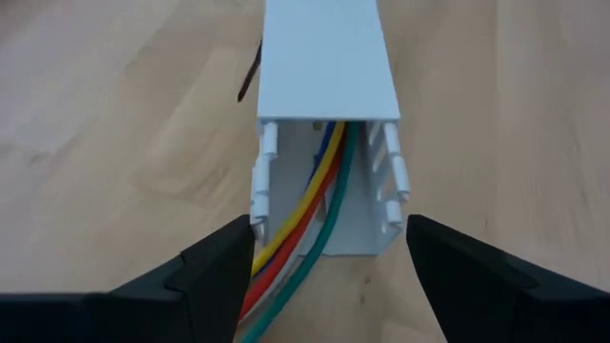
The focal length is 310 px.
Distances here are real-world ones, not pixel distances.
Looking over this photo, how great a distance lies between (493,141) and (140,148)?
7.28 inches

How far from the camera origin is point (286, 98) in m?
0.107

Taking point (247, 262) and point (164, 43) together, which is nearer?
point (247, 262)

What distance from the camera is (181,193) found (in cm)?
14.4

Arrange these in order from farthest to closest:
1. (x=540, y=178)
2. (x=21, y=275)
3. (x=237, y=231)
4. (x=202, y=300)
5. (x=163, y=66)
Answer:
(x=163, y=66) > (x=540, y=178) > (x=21, y=275) > (x=237, y=231) > (x=202, y=300)

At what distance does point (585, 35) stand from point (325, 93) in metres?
0.222

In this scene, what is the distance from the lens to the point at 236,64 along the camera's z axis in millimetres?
186

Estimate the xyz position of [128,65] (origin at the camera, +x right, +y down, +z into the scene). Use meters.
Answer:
(-0.107, -0.065, 0.183)

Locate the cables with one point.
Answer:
[300,229]

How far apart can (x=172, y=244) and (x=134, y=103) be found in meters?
0.087

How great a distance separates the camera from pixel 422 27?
0.687 ft

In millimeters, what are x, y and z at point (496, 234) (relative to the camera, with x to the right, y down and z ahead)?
(86, 28, 140)

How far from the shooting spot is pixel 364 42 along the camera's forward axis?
123 millimetres

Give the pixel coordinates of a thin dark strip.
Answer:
(250, 70)

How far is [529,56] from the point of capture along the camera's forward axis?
0.653 feet

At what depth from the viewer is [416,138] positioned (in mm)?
164

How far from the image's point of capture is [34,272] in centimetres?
12.5

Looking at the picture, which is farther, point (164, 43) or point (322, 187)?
point (164, 43)

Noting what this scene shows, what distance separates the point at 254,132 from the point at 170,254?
0.234ft
